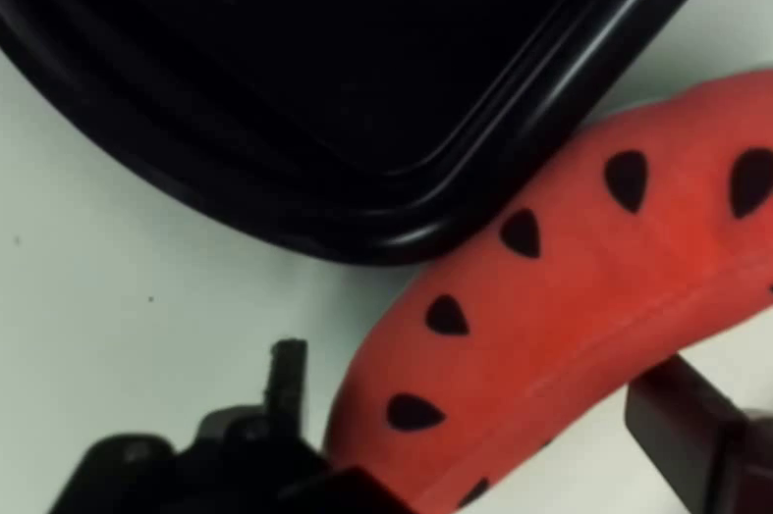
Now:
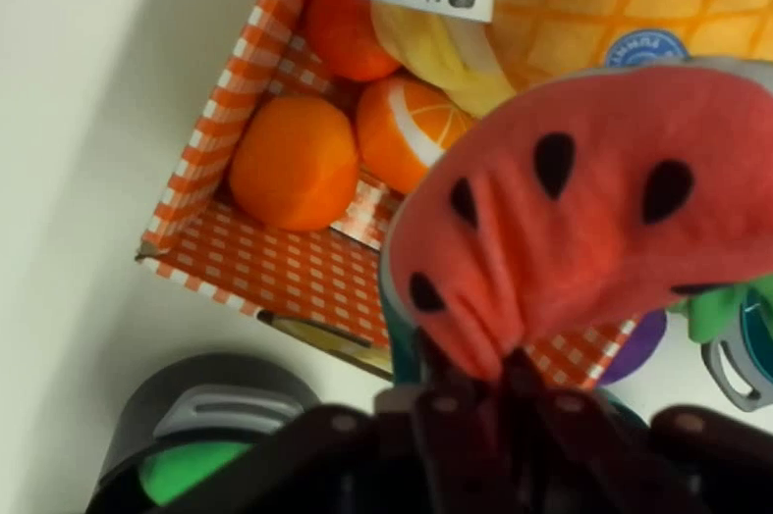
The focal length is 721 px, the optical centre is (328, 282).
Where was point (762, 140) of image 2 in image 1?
moved
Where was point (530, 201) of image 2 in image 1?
moved
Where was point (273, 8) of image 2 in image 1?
out of view
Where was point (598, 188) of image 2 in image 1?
moved
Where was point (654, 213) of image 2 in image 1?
moved
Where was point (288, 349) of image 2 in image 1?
out of view
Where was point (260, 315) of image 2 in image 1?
out of view
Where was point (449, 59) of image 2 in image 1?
out of view
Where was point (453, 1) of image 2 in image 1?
out of view
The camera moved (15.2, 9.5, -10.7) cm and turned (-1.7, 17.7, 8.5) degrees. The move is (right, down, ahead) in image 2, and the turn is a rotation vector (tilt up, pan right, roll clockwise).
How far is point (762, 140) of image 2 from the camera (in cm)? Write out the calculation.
Same point in image 1: it moved, so can't triangulate
Estimated depth ≈ 12.7 cm
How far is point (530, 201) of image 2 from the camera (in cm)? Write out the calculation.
Same point in image 1: it moved, so can't triangulate
Estimated depth ≈ 14.5 cm
